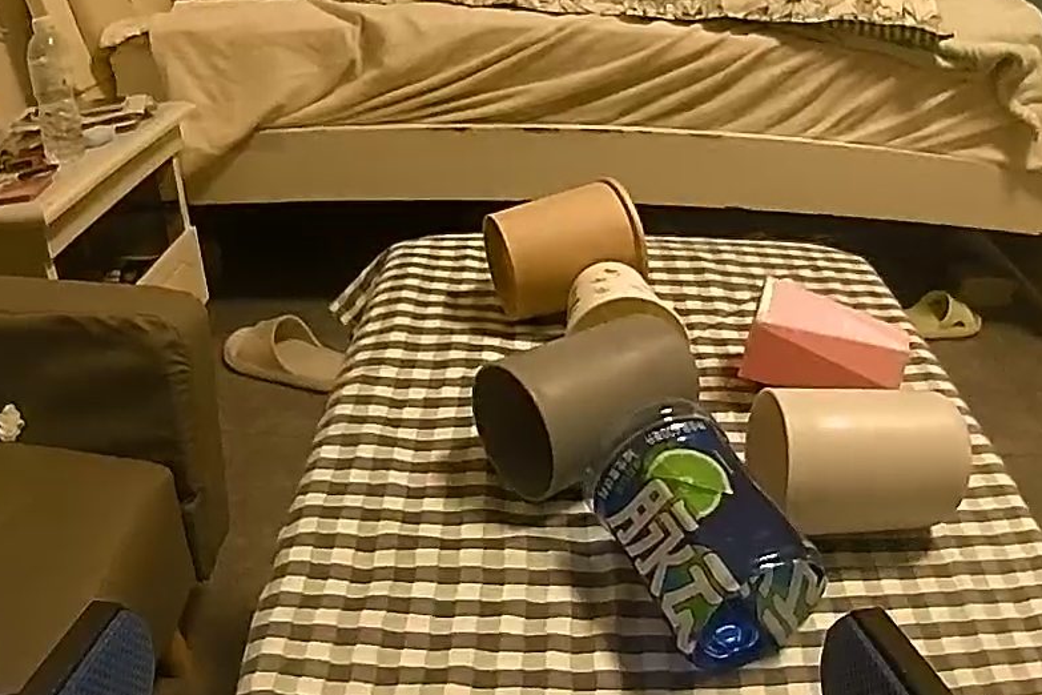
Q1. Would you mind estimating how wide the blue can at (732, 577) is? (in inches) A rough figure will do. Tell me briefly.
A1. Width-wise, the blue can at (732, 577) comes in at 2 inches.

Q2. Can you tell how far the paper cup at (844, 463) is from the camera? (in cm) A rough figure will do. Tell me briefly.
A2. Measured from the camera, the paper cup at (844, 463) is 34 centimetres away.

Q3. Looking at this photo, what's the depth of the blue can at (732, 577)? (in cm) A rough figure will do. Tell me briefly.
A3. From the lens, the blue can at (732, 577) is about 28 centimetres away.

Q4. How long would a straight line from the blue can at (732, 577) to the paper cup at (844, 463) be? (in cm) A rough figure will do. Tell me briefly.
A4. Going straight from the blue can at (732, 577) to the paper cup at (844, 463) covers 10 centimetres.

